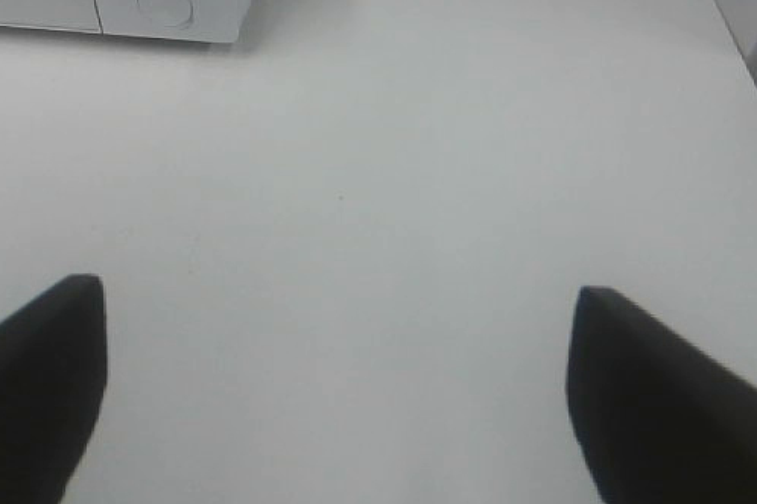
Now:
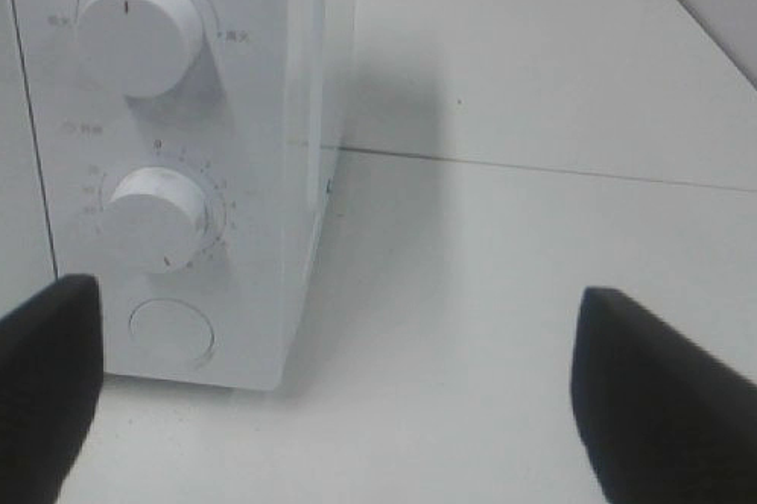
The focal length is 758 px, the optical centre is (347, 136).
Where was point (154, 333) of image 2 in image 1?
[154, 6]
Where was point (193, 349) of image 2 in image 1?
[180, 17]
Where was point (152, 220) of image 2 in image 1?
out of view
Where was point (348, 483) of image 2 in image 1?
[283, 92]
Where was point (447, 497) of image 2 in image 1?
[342, 97]
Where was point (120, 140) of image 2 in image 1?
out of view
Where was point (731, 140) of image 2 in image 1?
out of view
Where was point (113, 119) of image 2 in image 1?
out of view
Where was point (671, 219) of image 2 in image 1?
out of view
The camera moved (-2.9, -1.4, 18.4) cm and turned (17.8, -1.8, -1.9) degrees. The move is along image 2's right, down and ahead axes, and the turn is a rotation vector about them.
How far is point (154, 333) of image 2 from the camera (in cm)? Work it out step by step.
In image 1: (154, 6)
Lens distortion: small
Without the rotation = (154, 6) rotated by (-17.8, 1.8, 1.9) degrees = (181, 238)
Disparity in y = 238 - 333 = -95 px
Pixels from centre = 238 - 136 = 102 px
Depth = (focal length * move down - pixels from centre * move ahead) / disparity = (758 * (-1.4) - 102 * 18.4) / (-95) = (-1061.2 - 1876.8) / (-95) = -2938 / (-95) = 30.9 cm
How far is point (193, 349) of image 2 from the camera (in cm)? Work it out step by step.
In image 1: (180, 17)
Lens distortion: small
Without the rotation = (180, 17) rotated by (-17.8, 1.8, 1.9) degrees = (205, 249)
Disparity in y = 249 - 349 = -100 px
Pixels from centre = 249 - 136 = 113 px
Depth = (focal length * move down - pixels from centre * move ahead) / disparity = (758 * (-1.4) - 113 * 18.4) / (-100) = (-1061.2 - 2079.2) / (-100) = -3140.4 / (-100) = 31.4 cm
